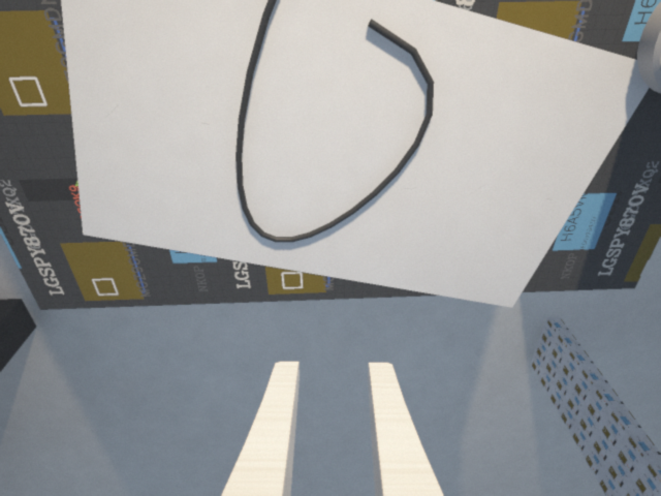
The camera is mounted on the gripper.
| closer: the spot at <51, 467> or the spot at <64, 276> | the spot at <64, 276> |
| nearest pick (the spot at <403, 61>, the spot at <477, 338>) | the spot at <403, 61> |
| distance camera to the spot at <437, 332> | 5.8 feet |
| measured depth of the spot at <50, 432> | 6.7 feet |
| the spot at <7, 424> camera range | 6.5 feet |
